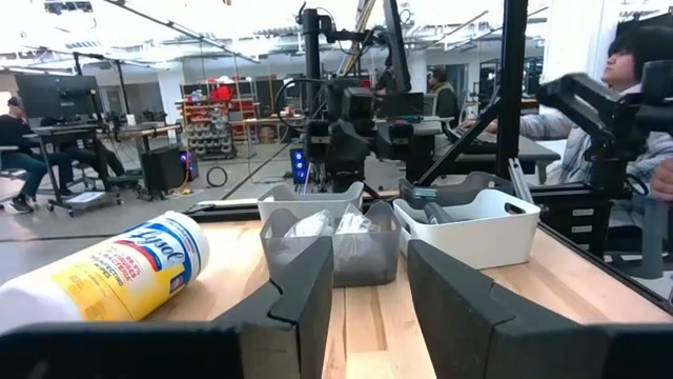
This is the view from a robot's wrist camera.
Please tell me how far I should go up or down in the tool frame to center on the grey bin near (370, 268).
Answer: 16.1 centimeters down.
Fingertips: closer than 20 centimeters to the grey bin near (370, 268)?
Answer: No.
